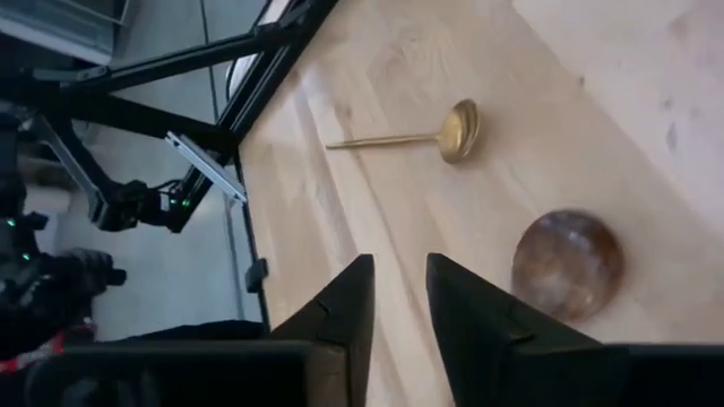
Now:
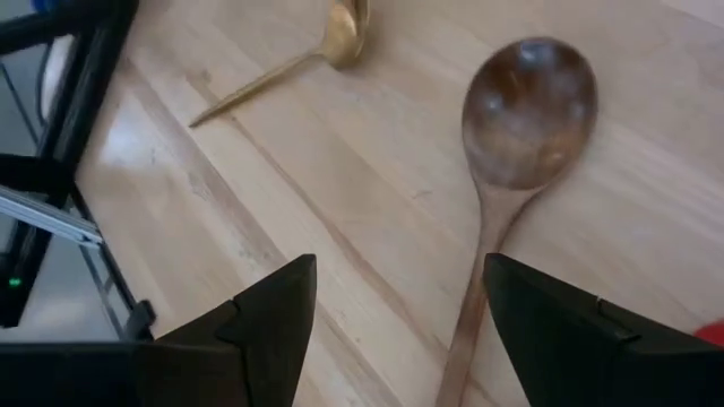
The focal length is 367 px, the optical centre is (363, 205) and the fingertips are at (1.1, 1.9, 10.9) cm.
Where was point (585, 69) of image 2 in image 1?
[617, 256]
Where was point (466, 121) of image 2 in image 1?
[522, 248]
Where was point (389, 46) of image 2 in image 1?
[487, 160]
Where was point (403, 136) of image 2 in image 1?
[474, 230]
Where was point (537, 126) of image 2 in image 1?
[568, 284]
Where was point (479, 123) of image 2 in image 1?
[532, 256]
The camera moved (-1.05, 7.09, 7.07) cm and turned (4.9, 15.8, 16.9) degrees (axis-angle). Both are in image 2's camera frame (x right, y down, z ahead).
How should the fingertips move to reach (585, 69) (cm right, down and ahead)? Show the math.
Same point in image 1: (617, 256)
Lens distortion: small
Corrected for the turn = (617, 256) rotated by (-4.9, -15.8, -16.9) degrees = (498, 226)
Parallax in y = 226 - 69 = 157 px
Pixels from centre = 226 - 205 = 21 px
Depth = (focal length · move down - pixels from centre · move ahead) / parallax = (367 · 7.09 - 21 · 7.07) / 157 = (2602.03 - 148.47) / 157 = 2453.56 / 157 = 15.6 cm
Right of the camera ≈ 9.6 cm
Down from the camera ≈ -5.9 cm
From the fingertips = (right, down, depth) - fingertips = (9.6, -5.9, 15.6) - (1.1, 1.9, 10.9) = (8.5, -7.8, 4.7) cm
Would closing now pinch that exact spot? no
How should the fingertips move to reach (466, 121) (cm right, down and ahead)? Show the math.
Same point in image 1: (522, 248)
Lens distortion: small
Corrected for the turn = (522, 248) rotated by (-4.9, -15.8, -16.9) degrees = (424, 245)
Parallax in y = 245 - 121 = 124 px
Pixels from centre = 245 - 205 = 40 px
Depth = (focal length · move down - pixels from centre · move ahead) / parallax = (367 · 7.09 - 40 · 7.07) / 124 = (2602.03 - 282.8) / 124 = 2319.23 / 124 = 18.7 cm
Right of the camera = (x - centre x) · depth / focal length = (466 - 363) · 18.7 / 367 = 5.2 cm
Down from the camera = (y - centre y) · depth / focal length = (121 - 205) · 18.7 / 367 = -4.3 cm
From the fingertips = (right, down, depth) - fingertips = (5.2, -4.3, 18.7) - (1.1, 1.9, 10.9) = (4.1, -6.2, 7.8) cm
Would closing now pinch that exact spot? no
